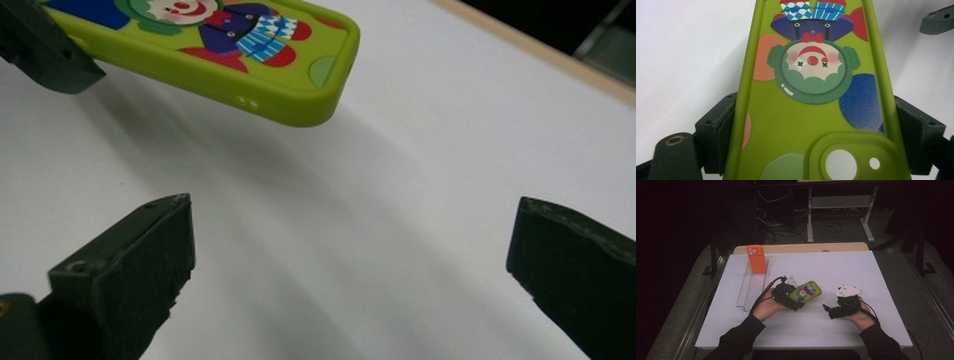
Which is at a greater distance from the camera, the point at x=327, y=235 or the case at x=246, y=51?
the point at x=327, y=235
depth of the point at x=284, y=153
7.9 in
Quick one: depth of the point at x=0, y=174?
6.5 in
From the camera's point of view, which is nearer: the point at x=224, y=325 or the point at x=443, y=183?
the point at x=224, y=325
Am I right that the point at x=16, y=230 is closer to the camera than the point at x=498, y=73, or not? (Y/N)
Y
